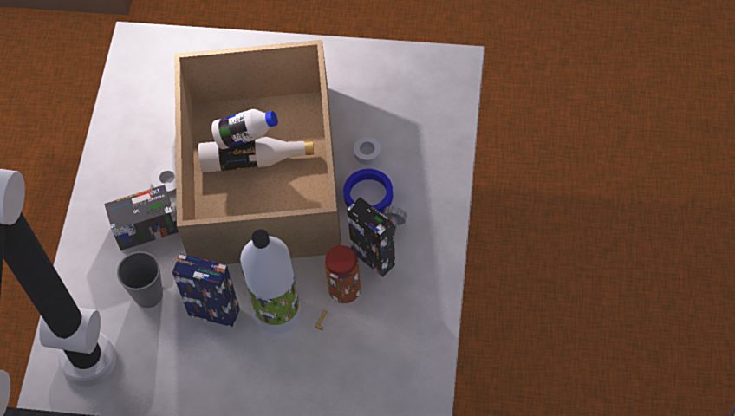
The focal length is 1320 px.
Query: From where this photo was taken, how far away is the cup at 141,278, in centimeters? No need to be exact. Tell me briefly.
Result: Approximately 259 centimeters.
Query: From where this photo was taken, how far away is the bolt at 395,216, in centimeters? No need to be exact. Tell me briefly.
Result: Approximately 262 centimeters.
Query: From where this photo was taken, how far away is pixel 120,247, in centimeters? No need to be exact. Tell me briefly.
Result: Approximately 263 centimeters.
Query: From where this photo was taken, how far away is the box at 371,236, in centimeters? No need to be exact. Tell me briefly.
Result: Approximately 248 centimeters.
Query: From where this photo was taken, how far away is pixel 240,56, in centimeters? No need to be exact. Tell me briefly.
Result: Approximately 268 centimeters.
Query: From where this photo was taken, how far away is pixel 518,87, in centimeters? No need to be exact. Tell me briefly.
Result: Approximately 365 centimeters.
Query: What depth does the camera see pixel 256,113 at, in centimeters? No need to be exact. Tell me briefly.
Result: I'd say 262 centimeters.
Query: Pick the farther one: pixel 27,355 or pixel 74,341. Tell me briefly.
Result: Pixel 27,355 is more distant.
